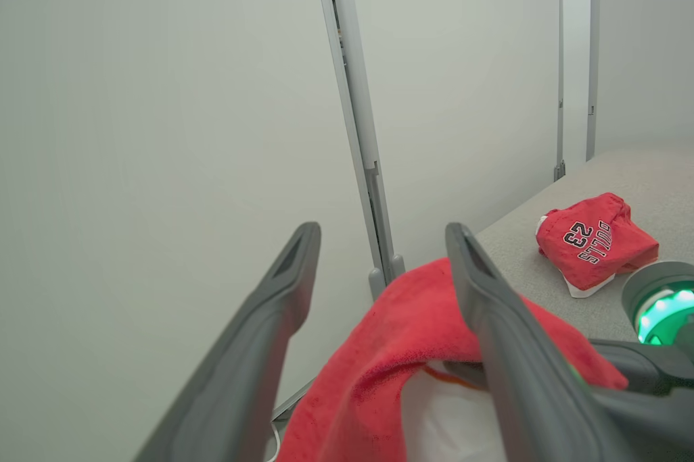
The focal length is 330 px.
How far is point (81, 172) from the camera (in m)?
0.426
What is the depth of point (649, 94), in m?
1.071
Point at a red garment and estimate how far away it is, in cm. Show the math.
Position in the image: (592, 241)
Edge pixels: (580, 201), (610, 276)
Size in the image = sqrt((610 - 580)^2 + (276 - 201)^2) = 81 px
Actual size: about 11.5 cm
Depth = focal length * actual size / size in the image = 330 * 11.5 / 81 = 46.9 cm
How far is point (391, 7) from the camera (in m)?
0.725
